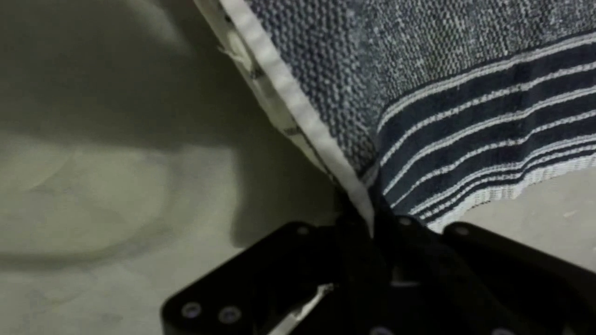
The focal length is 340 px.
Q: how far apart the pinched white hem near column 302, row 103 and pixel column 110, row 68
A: 10.3cm.
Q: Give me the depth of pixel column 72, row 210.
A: 19.6cm.
